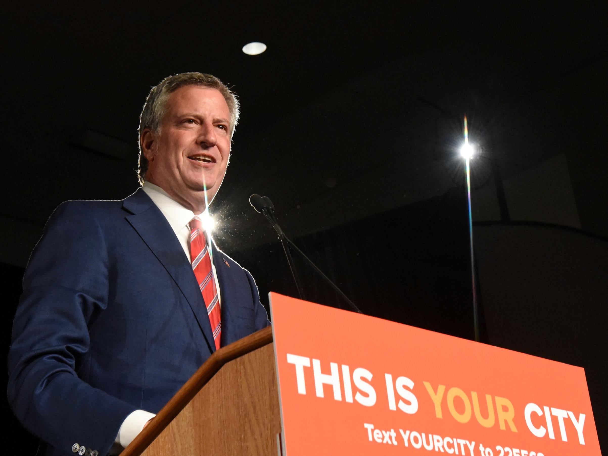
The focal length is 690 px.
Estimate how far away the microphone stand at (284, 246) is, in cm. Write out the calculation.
Edges: (263, 207), (304, 298)
Physical span parallel to the image plane ≈ 24.7 cm
Span in the image = √((304 − 263)² + (298 − 207)²) = 100 px
Depth = focal length × physical span ÷ span in the image = 690 × 24.7 ÷ 100 = 170.4 cm
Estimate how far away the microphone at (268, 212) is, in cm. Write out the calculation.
Edges: (262, 196), (358, 312)
Physical span parallel to the image plane ≈ 38.9 cm
Span in the image = √((358 − 262)² + (312 − 196)²) = 151 px
Depth = focal length × physical span ÷ span in the image = 690 × 38.9 ÷ 151 = 177.8 cm
